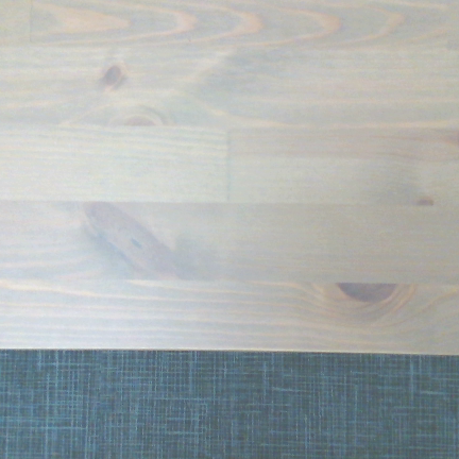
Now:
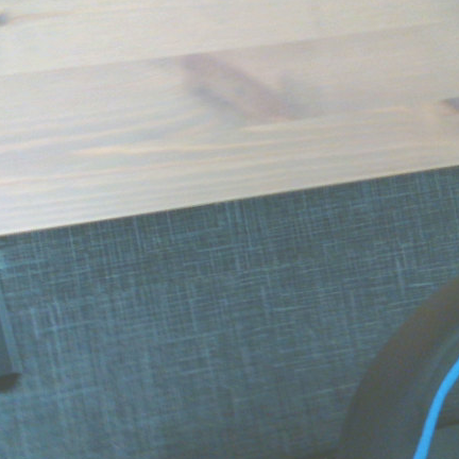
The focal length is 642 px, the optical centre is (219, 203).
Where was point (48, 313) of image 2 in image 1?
hidden
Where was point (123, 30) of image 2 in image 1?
[36, 171]
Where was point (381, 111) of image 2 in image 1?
[272, 284]
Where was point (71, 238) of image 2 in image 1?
hidden
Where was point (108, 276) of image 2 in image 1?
hidden
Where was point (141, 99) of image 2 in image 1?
[40, 237]
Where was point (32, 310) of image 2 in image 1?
hidden
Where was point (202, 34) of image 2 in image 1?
[109, 184]
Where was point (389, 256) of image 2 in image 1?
hidden
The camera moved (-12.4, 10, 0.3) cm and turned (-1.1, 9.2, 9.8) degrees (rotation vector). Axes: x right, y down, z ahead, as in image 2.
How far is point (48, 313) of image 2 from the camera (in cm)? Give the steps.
Match in image 1: hidden, so can't triangulate
Depth ~ 117.2 cm
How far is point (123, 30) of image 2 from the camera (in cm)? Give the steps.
Match in image 1: (36, 171)
Lens distortion: small
Corrected for the turn = (36, 171) rotated by (1.1, -9.2, -9.8) degrees = (-86, 199)
Disparity in x = -86 - 123 = -209 px
Pixels from centre = -86 - 219 = -305 px
Depth = (focal length * move right - pixels from centre * move ahead) / disparity = (642 * (-12.4) - (-305) * 0.3) / (-209) = (-7960.8 - (-91.5)) / (-209) = -7869.3 / (-209) = 37.7 cm
